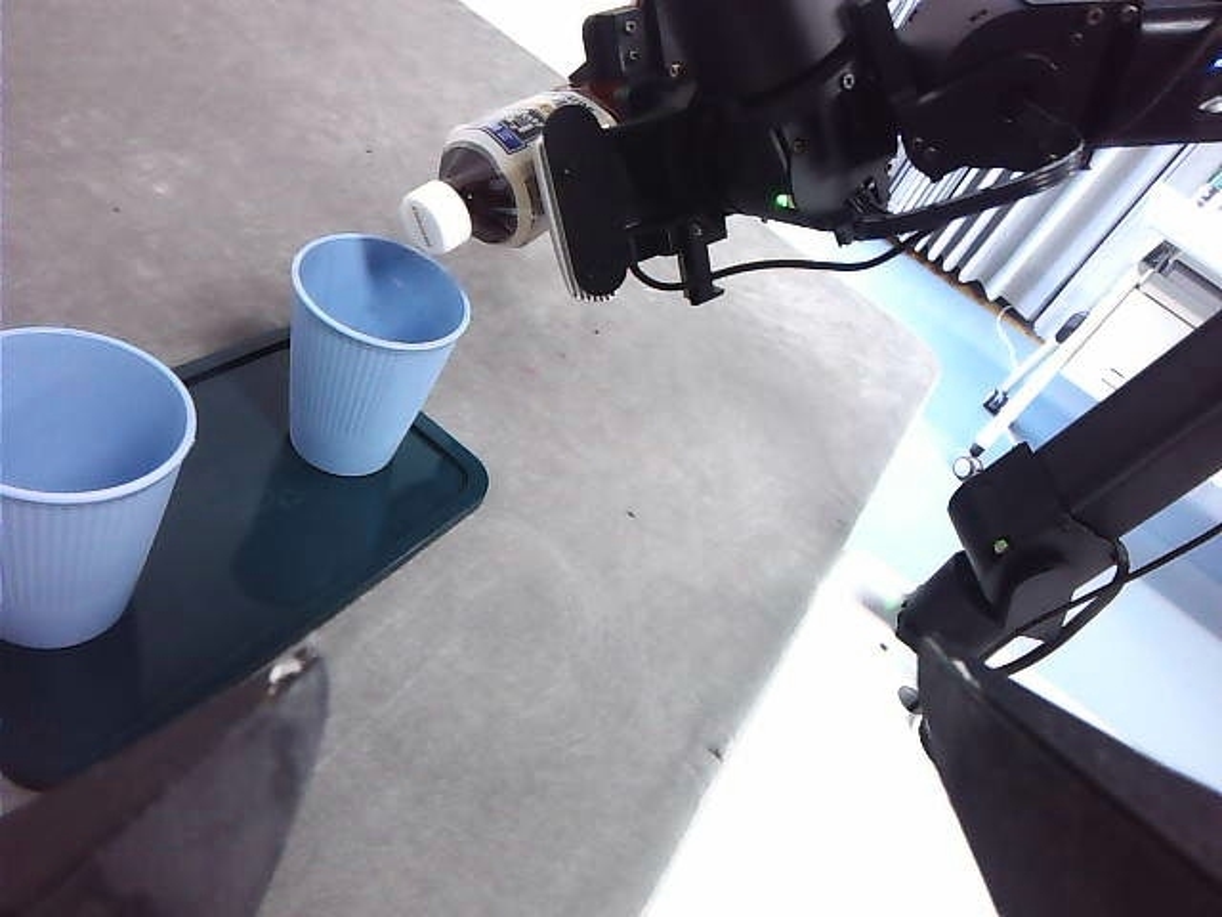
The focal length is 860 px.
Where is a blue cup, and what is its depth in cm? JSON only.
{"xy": [379, 314], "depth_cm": 46.9}
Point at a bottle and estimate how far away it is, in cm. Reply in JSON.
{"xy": [482, 195], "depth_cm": 42.4}
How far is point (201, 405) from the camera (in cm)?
46.4
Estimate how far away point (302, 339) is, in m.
0.410
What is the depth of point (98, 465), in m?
0.355
